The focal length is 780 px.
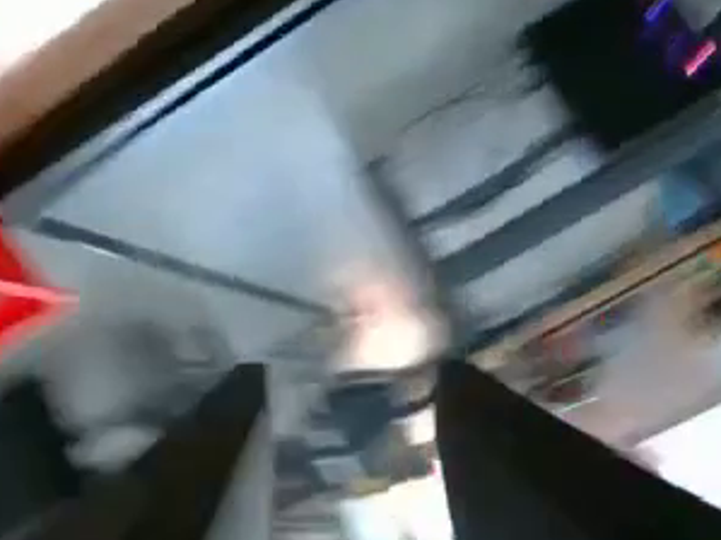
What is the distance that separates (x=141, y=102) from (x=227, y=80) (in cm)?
3.2

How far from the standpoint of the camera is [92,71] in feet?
0.738

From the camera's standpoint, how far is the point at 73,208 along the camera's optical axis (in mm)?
291

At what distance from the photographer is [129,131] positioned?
10.40 inches

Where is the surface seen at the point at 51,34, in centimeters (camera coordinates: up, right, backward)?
(6.4, -8.4, -20.3)

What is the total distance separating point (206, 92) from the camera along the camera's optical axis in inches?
10.50

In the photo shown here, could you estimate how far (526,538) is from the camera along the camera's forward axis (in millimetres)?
76

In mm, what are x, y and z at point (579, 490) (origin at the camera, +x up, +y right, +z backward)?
(-19, 19, -70)

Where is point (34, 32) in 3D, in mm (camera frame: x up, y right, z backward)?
(63, -87, -199)

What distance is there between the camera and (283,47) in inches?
10.40

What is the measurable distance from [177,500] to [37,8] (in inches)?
6.62

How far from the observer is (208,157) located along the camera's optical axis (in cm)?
31.2

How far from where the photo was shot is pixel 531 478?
0.075m

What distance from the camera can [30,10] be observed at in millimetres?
191
